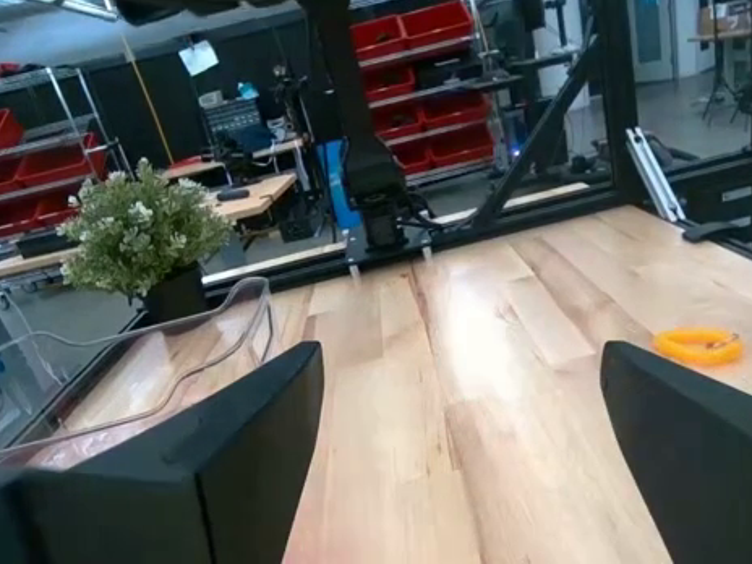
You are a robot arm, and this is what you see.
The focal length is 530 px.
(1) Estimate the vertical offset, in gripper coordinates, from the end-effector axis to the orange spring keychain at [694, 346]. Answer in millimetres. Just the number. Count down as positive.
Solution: 138
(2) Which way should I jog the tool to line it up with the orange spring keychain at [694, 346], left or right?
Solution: right
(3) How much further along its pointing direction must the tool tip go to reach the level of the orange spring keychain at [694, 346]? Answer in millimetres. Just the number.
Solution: 276
